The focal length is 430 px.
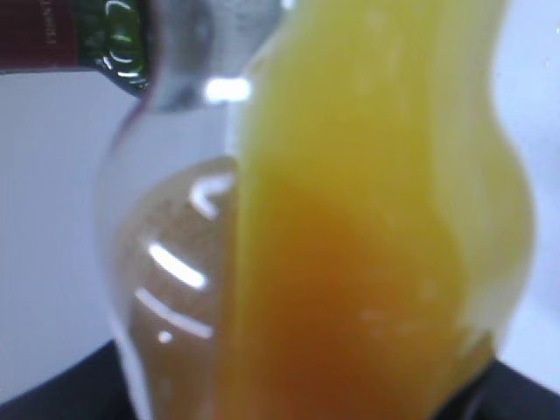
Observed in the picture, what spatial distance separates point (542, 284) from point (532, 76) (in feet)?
0.24

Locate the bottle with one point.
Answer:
(350, 227)

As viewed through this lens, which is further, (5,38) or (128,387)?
(5,38)

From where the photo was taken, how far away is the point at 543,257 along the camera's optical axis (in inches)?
6.13

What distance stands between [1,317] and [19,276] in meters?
0.04

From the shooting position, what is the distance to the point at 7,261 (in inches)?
13.02

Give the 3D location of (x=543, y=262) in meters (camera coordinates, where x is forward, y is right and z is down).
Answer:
(0.156, 0.094, 0.023)

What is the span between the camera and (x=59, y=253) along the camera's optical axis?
0.34 metres

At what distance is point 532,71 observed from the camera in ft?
0.50

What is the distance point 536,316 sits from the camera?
161mm

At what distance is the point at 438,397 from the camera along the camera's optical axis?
2.99 inches

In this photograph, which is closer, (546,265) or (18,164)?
(546,265)

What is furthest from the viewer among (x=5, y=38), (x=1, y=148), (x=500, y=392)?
(x=1, y=148)

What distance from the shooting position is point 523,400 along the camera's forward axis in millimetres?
66

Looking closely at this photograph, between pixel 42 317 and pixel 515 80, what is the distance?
368 mm

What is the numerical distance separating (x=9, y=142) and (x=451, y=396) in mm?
338

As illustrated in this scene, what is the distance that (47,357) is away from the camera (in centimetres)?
36.5

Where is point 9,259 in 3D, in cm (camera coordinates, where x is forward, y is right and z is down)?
(33.1, -20.9, 4.7)
